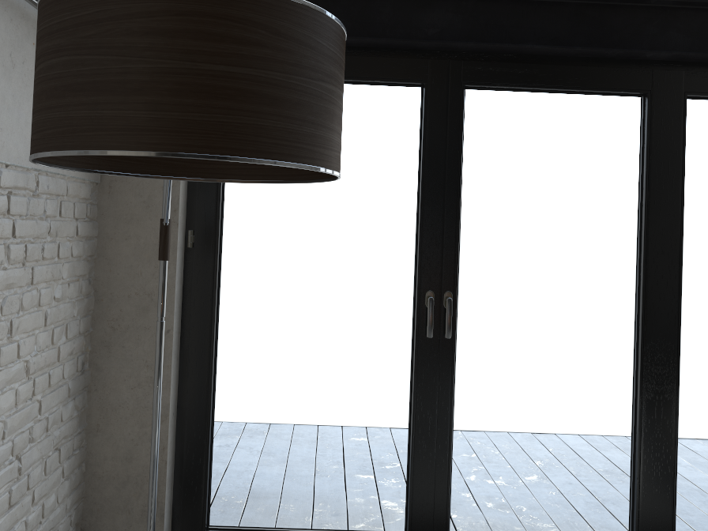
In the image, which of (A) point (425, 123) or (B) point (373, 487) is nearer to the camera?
(A) point (425, 123)

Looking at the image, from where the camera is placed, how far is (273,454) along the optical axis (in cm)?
495

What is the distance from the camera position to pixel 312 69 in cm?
113

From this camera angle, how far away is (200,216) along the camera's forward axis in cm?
308

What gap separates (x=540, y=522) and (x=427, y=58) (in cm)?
261

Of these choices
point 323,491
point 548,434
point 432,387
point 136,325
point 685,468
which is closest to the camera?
point 136,325

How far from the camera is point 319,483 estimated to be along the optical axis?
443 cm

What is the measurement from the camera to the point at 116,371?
2.97m

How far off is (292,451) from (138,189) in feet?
8.85

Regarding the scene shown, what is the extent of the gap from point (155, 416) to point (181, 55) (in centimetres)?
189

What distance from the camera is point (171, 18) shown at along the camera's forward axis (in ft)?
3.30

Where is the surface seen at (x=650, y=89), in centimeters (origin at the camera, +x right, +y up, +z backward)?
(134, 79, -312)

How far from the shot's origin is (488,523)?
3.95 metres

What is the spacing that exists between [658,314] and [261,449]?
296cm

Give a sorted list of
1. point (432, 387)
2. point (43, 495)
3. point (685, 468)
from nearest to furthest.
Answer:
point (43, 495) → point (432, 387) → point (685, 468)

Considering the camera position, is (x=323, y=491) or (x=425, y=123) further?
(x=323, y=491)

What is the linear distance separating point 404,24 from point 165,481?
2.22 meters

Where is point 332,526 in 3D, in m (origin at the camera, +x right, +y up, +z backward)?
(-0.12, -1.38, -3.82)

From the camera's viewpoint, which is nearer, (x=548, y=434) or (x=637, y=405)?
(x=637, y=405)

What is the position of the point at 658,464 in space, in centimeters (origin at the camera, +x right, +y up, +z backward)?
(135, -88, -320)

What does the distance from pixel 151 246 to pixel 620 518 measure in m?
3.04

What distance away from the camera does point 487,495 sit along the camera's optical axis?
4.35m

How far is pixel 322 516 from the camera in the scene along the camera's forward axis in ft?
13.0
